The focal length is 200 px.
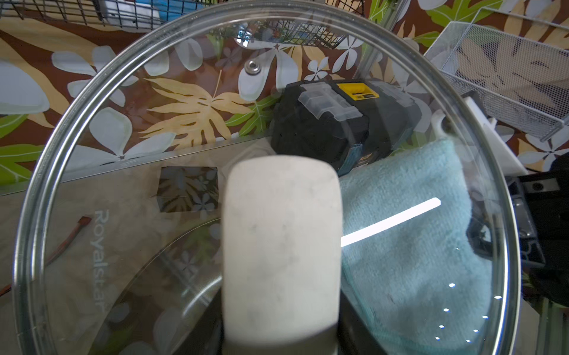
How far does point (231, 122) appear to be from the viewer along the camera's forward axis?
1.779ft

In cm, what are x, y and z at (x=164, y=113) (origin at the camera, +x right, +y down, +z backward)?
(-25.1, -12.1, -42.3)

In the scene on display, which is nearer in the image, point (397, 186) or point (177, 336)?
point (397, 186)

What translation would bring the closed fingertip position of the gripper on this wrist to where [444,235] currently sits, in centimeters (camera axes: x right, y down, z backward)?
(11.6, -0.9, -4.8)

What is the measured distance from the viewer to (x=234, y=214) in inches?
2.48

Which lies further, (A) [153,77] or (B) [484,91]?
(B) [484,91]

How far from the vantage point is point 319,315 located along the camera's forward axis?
6.4 centimetres

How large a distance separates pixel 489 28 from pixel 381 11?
26.4 cm

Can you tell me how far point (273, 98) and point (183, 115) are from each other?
0.24 m

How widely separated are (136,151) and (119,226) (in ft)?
0.59

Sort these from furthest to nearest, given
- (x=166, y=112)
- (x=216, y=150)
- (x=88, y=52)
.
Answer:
(x=216, y=150) → (x=166, y=112) → (x=88, y=52)

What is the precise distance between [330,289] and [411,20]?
0.76m

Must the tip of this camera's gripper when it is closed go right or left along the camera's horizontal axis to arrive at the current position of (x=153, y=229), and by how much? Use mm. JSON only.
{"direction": "left", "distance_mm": 225}

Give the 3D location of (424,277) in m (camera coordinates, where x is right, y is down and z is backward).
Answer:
(0.101, 0.069, -0.141)

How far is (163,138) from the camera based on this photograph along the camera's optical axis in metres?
0.46

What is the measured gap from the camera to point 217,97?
1.537ft

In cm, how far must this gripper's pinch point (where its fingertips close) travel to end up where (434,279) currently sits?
11.7

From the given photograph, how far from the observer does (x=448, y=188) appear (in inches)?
5.72

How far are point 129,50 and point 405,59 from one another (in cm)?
19.5

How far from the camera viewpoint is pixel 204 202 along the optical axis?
0.38 meters

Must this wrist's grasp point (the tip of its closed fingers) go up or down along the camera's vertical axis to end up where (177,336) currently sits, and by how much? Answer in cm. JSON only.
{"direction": "down", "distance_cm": 10.7}

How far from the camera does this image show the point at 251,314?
62mm

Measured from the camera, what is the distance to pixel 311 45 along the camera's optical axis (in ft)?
1.69

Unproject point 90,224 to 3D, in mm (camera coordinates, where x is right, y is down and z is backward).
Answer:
(-313, 78, -325)

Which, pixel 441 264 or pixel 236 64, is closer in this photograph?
pixel 441 264

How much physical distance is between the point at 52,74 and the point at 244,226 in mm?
426

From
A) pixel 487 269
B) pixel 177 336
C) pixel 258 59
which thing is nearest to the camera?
pixel 487 269
